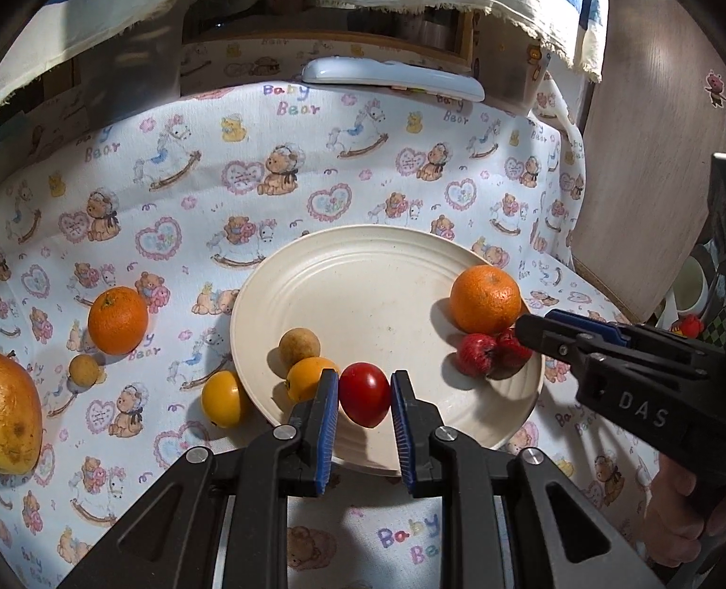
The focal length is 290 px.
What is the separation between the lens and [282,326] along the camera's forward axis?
17.5 cm

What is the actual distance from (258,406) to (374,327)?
94mm

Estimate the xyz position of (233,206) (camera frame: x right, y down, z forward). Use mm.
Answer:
(-90, -62, 182)

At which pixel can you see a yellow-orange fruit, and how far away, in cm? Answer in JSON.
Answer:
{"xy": [306, 375], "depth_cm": 13.1}

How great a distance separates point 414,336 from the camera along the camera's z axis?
185 mm

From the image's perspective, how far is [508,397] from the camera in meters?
0.149

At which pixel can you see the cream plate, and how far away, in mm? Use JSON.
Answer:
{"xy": [363, 253], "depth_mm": 232}

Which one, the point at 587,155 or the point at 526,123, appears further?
the point at 587,155

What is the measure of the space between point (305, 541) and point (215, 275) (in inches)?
7.43

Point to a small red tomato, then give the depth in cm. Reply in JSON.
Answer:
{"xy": [365, 401], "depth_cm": 10.3}

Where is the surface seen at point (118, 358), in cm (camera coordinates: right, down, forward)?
(-17.6, 4.5, 15.0)

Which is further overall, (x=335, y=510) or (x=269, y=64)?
(x=269, y=64)

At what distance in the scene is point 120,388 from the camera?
0.439ft

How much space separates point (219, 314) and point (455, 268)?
18.9 cm

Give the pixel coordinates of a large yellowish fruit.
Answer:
(9, 413)

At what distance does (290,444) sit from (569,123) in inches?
16.21

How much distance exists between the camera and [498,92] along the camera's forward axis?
0.230 metres

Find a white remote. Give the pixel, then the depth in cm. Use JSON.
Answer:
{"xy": [391, 78], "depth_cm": 15.8}

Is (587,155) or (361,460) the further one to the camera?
(587,155)

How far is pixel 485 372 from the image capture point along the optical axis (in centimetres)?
15.6

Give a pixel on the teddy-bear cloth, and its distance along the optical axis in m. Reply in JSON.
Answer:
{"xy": [268, 144], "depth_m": 0.164}

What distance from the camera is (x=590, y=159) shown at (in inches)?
10.16

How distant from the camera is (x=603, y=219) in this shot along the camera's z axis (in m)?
0.270
